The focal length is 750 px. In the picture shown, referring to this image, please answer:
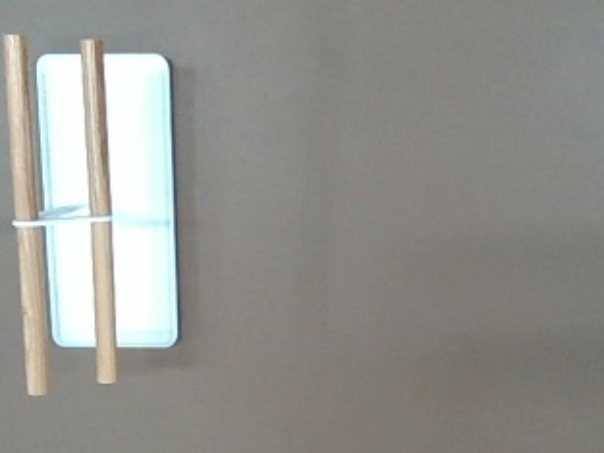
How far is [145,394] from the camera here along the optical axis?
64.6 centimetres

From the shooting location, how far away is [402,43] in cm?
61.1

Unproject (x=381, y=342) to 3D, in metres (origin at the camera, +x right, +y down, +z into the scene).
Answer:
(0.068, 0.099, 0.633)

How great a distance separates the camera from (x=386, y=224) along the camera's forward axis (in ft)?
2.048

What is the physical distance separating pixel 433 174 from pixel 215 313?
21.7 cm

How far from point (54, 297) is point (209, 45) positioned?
24.7 cm

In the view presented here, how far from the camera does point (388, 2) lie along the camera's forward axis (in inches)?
23.99

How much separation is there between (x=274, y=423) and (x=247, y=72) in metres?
0.298

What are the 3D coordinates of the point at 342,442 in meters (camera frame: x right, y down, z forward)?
(0.036, 0.190, 0.642)

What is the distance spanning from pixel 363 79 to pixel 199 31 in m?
0.137

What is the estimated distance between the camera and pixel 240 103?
0.621m

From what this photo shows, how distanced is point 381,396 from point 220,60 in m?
0.311

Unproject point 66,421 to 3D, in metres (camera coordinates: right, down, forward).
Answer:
(-0.206, 0.171, 0.652)

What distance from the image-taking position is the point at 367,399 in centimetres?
63.8

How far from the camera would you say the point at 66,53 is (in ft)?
2.047

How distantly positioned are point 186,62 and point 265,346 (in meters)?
0.243

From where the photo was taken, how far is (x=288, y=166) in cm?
62.4

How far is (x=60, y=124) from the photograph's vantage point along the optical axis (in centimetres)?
62.4
